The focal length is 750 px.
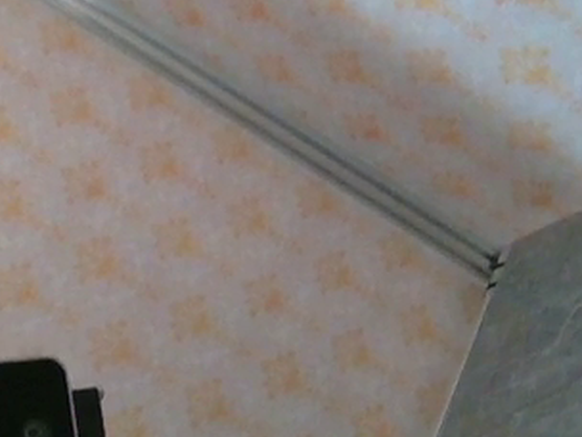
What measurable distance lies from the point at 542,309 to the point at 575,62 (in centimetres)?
24.1

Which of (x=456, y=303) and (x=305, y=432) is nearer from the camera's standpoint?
(x=305, y=432)

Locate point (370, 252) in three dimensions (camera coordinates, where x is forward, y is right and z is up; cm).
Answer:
(93.9, 9.6, -4.2)

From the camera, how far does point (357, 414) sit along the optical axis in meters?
0.870

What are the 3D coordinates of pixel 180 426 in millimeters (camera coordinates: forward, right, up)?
(794, -119, -224)

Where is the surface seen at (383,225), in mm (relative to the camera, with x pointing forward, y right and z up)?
(956, 114, -9)

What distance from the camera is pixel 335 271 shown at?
91.5 cm

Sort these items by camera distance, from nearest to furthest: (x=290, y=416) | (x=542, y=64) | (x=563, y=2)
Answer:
(x=563, y=2), (x=542, y=64), (x=290, y=416)

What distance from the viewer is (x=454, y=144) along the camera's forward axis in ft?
2.749

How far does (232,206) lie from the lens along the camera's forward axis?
35.15 inches

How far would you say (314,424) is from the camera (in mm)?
849

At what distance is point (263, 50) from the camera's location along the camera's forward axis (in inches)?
33.24

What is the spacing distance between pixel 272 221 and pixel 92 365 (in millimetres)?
273

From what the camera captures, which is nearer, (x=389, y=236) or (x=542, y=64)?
(x=542, y=64)

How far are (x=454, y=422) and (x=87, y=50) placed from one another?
0.590 m

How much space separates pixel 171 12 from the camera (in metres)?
0.857

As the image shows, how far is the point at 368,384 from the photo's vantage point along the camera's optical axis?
0.886 metres

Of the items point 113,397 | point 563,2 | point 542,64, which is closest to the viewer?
point 563,2

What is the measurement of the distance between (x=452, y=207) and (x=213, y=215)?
29.3 centimetres

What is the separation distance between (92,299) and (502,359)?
432 mm

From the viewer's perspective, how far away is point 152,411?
0.788m

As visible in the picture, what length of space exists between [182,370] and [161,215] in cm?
17.9

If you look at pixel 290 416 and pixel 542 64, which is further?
pixel 290 416
